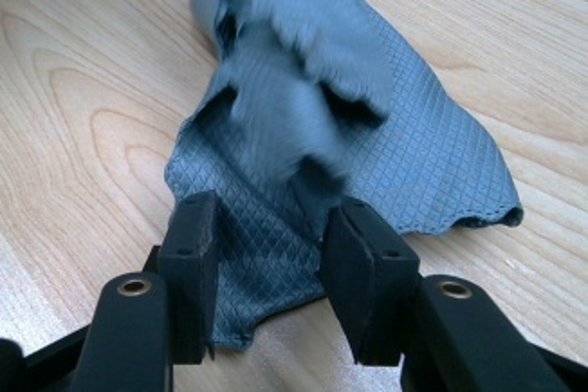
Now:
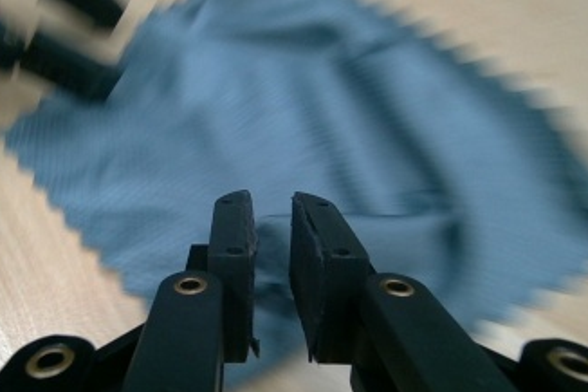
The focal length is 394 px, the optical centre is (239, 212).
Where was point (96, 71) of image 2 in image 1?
moved
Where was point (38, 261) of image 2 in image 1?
[16, 131]
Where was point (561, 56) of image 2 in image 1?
out of view
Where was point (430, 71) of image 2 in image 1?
out of view
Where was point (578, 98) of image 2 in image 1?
out of view
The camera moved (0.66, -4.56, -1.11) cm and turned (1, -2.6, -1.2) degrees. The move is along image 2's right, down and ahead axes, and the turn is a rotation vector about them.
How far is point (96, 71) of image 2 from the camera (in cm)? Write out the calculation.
Same point in image 1: it moved, so can't triangulate
Depth by eye ≈ 18.0 cm
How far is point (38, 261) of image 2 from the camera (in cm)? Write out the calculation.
Same point in image 1: (16, 131)
Lens distortion: small
Without the rotation = (16, 131) rotated by (-1, 2.6, 1.2) degrees = (41, 136)
Shift in y = 136 − 261 = -125 px
Pixels from centre = 136 − 212 = -76 px
Depth = (focal length × move down − pixels from centre × move ahead) ÷ shift = (394 × (-4.56) − (-76) × (-1.11)) ÷ (-125) = (-1796.64 − 84.36) ÷ (-125) = -1881 ÷ (-125) = 15.0 cm
